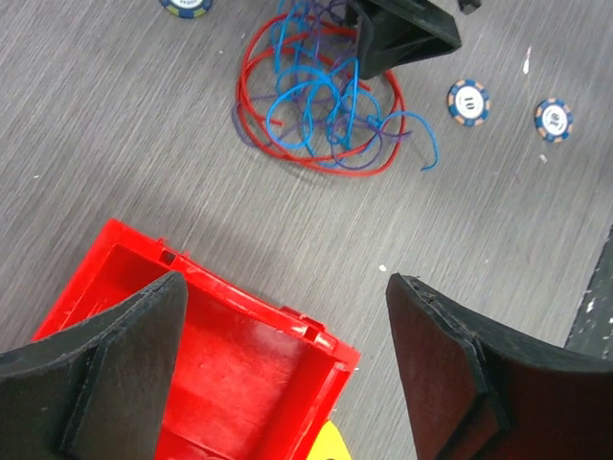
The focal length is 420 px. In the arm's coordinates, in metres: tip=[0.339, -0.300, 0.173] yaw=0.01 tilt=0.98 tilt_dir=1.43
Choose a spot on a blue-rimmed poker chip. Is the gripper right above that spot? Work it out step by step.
Blue-rimmed poker chip: at (468, 96)
Going straight down, the gripper lands at: (245, 274)
Offset right in the image ≈ 0.188 m
Offset up in the image ≈ 0.152 m
Image right, in the arm's axes = (cos(yaw), sin(yaw)) = (cos(0.01), sin(0.01)) = (1.000, 0.010)
Image up, in the arm's axes = (-sin(yaw), cos(yaw)) = (-0.010, 1.000)
Move = offset right × image right + offset up × image up = 0.188 × (1.000, 0.010) + 0.152 × (-0.010, 1.000) = (0.186, 0.154) m
New position = tip + move = (0.339, -0.300) + (0.186, 0.154) = (0.525, -0.146) m
Distance to move = √(0.186² + 0.154²) = 0.241 m
Lined up (within 0.02 m)? 0.241 ≥ 0.02, so no
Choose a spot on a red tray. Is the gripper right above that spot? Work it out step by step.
Red tray: at (265, 368)
Going straight down, the gripper lands at: (245, 274)
Offset right in the image ≈ 0.015 m
Offset up in the image ≈ -0.067 m
Image right, in the arm's axes = (cos(yaw), sin(yaw)) = (cos(0.01), sin(0.01)) = (1.000, 0.010)
Image up, in the arm's axes = (-sin(yaw), cos(yaw)) = (-0.010, 1.000)
Move = offset right × image right + offset up × image up = 0.015 × (1.000, 0.010) + (-0.067) × (-0.010, 1.000) = (0.016, -0.067) m
New position = tip + move = (0.339, -0.300) + (0.016, -0.067) = (0.355, -0.367) m
Distance to move = √(0.016² + (-0.067)²) = 0.069 m
Lined up (within 0.02 m)? 0.069 ≥ 0.02, so no
